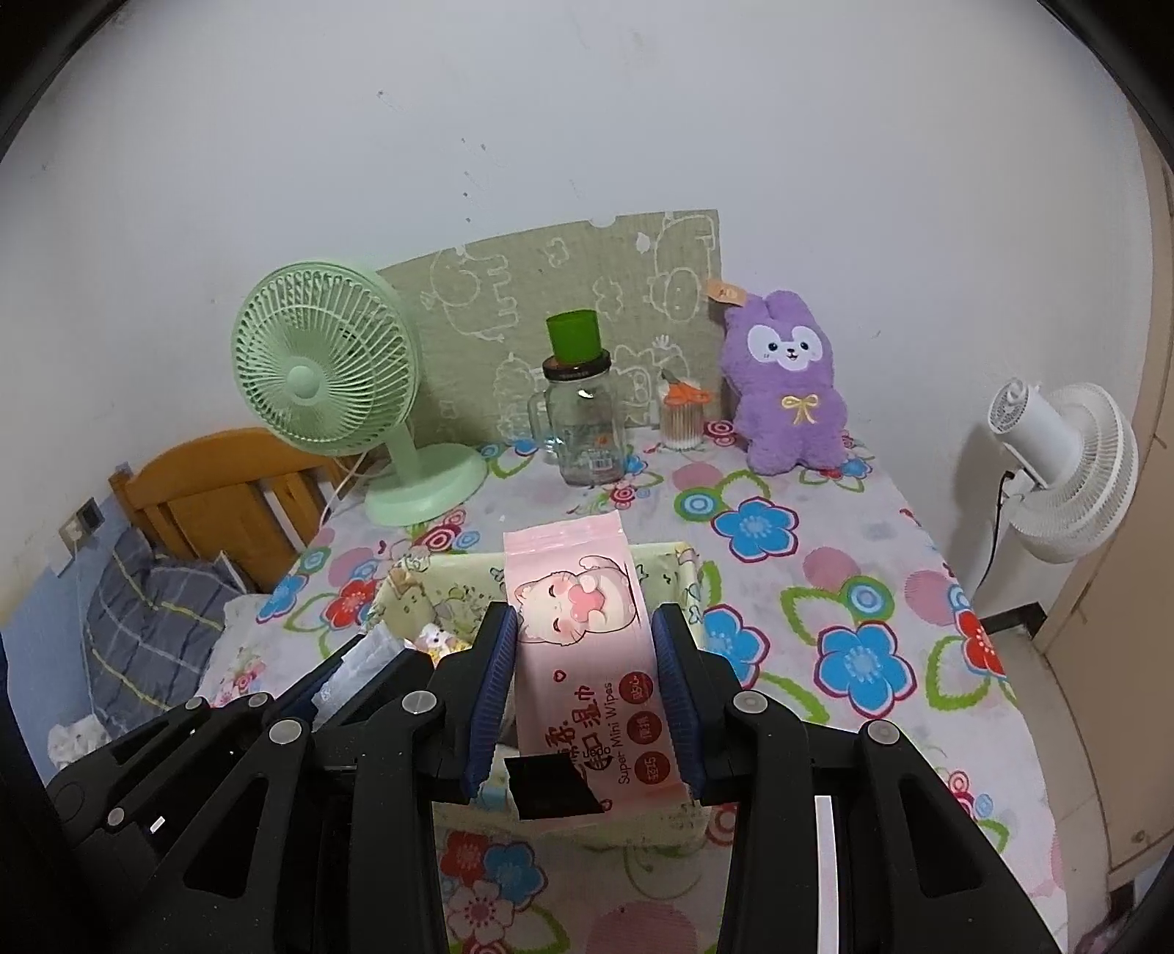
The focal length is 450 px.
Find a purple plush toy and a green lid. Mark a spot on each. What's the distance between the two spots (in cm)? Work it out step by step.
Purple plush toy: at (776, 356), depth ≈ 44.4 cm
Green lid: at (572, 332), depth ≈ 42.3 cm
Gap in the image plane ≈ 22.2 cm
Depth gap = 44.4 - 42.3 = 2.1 cm
Total distance = sqrt(gap in the image plane^2 + depth gap^2) = sqrt(22.2^2 + 2.1^2) = 22.3 cm
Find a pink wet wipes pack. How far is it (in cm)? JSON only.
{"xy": [588, 700], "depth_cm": 10.7}
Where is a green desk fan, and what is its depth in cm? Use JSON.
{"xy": [323, 343], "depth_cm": 33.9}
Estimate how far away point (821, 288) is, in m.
0.477
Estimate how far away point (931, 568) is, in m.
0.313
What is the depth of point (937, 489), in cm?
62.1
